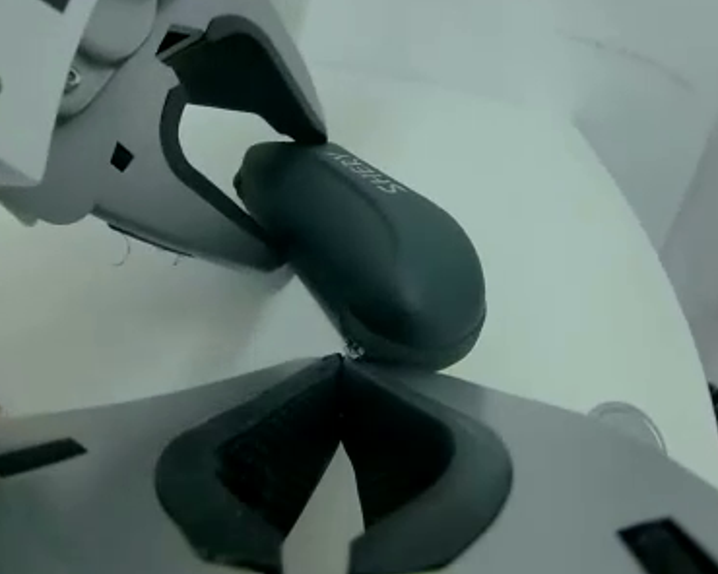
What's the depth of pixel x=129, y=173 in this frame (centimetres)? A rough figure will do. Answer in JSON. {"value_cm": 6}
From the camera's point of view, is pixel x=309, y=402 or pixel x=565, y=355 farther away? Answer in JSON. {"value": "pixel x=565, y=355"}
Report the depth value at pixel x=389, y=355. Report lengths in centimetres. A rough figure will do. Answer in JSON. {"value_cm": 11}
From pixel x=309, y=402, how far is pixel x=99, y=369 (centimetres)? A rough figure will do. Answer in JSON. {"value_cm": 11}
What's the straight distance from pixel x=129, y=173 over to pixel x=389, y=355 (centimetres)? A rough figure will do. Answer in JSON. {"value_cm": 10}
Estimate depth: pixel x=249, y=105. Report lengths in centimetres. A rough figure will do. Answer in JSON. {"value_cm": 13}
